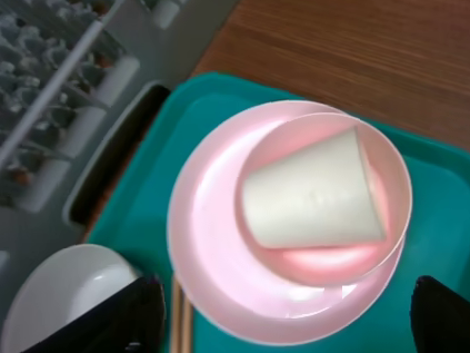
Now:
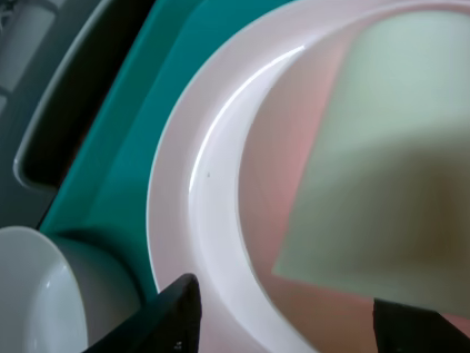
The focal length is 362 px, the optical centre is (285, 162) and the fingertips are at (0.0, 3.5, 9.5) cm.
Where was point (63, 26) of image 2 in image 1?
[109, 118]
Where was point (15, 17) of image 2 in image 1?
[81, 114]
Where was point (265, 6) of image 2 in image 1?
[236, 107]
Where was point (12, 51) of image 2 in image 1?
[77, 134]
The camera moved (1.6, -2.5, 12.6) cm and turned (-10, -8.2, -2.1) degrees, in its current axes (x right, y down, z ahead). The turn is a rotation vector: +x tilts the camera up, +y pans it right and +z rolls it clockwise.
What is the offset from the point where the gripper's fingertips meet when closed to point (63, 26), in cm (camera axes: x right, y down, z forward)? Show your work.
Same point in image 1: (109, 118)
Lens distortion: small
Without the rotation = (109, 118) rotated by (10, 8.2, 2.1) degrees = (167, 51)
Disparity in x = 167 - 63 = 104 px
Pixels from centre = 167 - 285 = -118 px
Depth = (focal length * move right - pixels from centre * move ahead) / disparity = (362 * 1.6 - (-118) * 12.6) / 104 = (579.2 - (-1486.8)) / 104 = 2066 / 104 = 19.9 cm
Right of the camera ~ -12.4 cm
Down from the camera ~ -7.6 cm
Offset = (right, down, depth) - fingertips = (-12.4, -7.6, 19.9) - (0.0, 3.5, 9.5) = (-12.4, -11.1, 10.4) cm
Between the fingers? no
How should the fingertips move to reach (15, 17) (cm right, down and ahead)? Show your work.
Same point in image 1: (81, 114)
Lens distortion: small
Without the rotation = (81, 114) rotated by (10, 8.2, 2.1) degrees = (141, 47)
Disparity in x = 141 - 15 = 126 px
Pixels from centre = 141 - 285 = -144 px
Depth = (focal length * move right - pixels from centre * move ahead) / disparity = (362 * 1.6 - (-144) * 12.6) / 126 = (579.2 - (-1814.4)) / 126 = 2393.6 / 126 = 19.0 cm
Right of the camera ~ -14.4 cm
Down from the camera ~ -7.7 cm
Offset = (right, down, depth) - fingertips = (-14.4, -7.7, 19.0) - (0.0, 3.5, 9.5) = (-14.4, -11.2, 9.5) cm
Between the fingers? no
